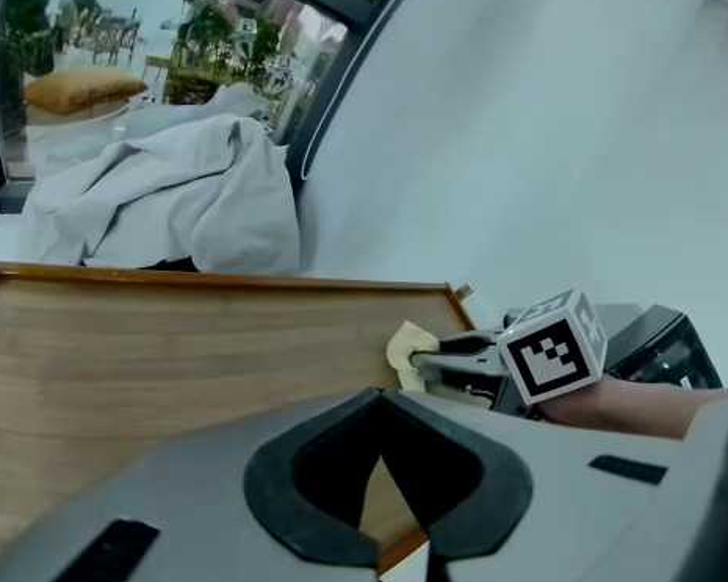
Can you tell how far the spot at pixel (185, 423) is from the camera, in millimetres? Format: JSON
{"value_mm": 146}
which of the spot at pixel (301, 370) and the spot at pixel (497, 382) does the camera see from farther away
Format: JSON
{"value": "spot at pixel (301, 370)"}
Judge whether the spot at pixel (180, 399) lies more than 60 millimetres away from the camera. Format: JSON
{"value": true}
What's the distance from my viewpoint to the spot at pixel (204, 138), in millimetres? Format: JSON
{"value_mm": 370}
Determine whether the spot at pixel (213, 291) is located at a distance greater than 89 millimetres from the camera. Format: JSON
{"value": true}
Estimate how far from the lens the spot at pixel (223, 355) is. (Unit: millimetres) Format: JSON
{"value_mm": 191}
